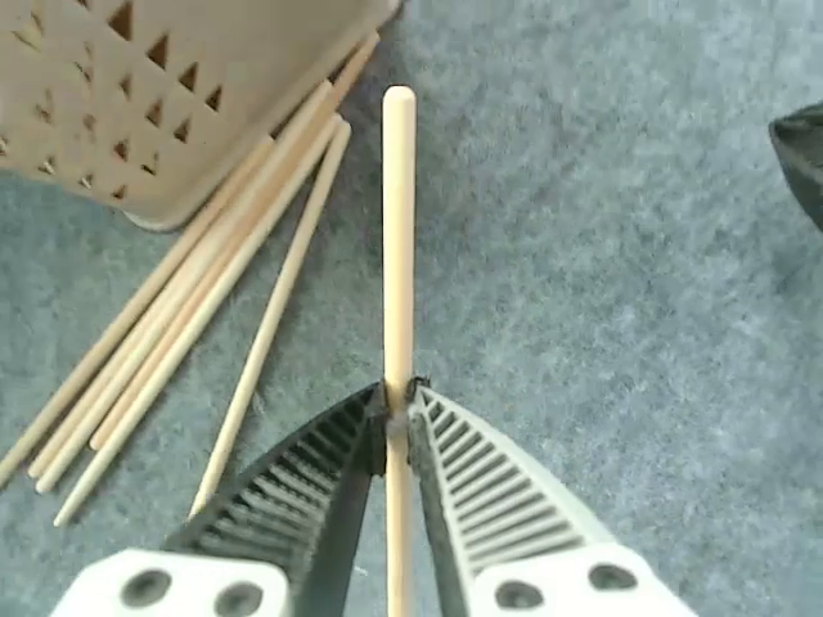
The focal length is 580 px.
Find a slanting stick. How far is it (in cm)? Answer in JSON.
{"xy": [147, 384], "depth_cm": 22.6}
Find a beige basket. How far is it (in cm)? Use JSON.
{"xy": [135, 99], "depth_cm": 16.7}
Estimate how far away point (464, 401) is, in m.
0.208
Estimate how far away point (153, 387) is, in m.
0.225
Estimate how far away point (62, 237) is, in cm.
24.4
